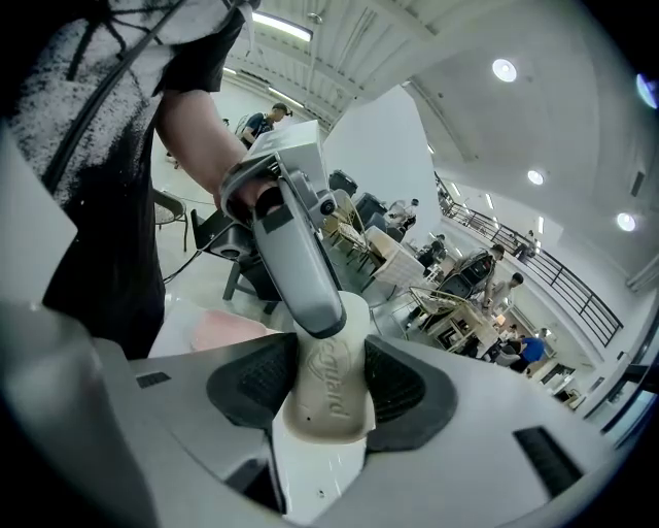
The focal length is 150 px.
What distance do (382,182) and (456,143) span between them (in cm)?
528.4

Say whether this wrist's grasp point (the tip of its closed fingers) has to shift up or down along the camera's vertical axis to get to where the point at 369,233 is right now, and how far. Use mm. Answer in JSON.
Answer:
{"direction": "up", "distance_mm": 381}

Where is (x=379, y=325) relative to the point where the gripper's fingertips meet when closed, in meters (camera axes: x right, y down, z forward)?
(0.496, 0.596, 1.323)

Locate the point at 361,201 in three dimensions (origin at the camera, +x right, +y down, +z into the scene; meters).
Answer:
(0.691, -1.232, 3.200)

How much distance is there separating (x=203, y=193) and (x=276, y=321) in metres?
2.336

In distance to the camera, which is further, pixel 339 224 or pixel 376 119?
pixel 376 119

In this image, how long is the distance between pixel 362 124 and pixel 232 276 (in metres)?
3.069

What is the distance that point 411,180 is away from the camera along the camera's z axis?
3501 mm

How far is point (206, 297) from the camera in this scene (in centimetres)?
94.0

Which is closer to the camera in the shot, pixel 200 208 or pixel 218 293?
pixel 218 293

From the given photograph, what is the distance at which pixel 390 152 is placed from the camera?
2.826 metres

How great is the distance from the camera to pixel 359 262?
98.83 inches

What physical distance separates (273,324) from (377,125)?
3.509 meters

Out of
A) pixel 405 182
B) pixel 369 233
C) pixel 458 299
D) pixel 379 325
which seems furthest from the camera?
pixel 405 182

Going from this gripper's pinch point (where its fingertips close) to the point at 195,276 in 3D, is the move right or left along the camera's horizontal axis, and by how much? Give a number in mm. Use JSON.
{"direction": "left", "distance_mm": 1024}

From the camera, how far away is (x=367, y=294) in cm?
180.0

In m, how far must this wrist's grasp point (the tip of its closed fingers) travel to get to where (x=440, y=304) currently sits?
1.327

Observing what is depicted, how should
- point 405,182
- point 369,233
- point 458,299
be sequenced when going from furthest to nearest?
point 405,182 → point 369,233 → point 458,299

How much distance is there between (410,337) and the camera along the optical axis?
1.551 m

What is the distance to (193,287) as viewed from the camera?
3.013 feet

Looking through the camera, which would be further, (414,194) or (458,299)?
(414,194)

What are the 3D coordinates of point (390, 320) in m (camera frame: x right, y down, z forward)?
(0.690, 0.689, 1.635)

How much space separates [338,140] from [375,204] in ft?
4.572

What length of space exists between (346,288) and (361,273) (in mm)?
638

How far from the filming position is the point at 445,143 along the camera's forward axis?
5.008 meters

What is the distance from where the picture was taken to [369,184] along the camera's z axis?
10.299 ft

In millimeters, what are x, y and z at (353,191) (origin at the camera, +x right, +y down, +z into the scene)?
(453, -1279, 2794)
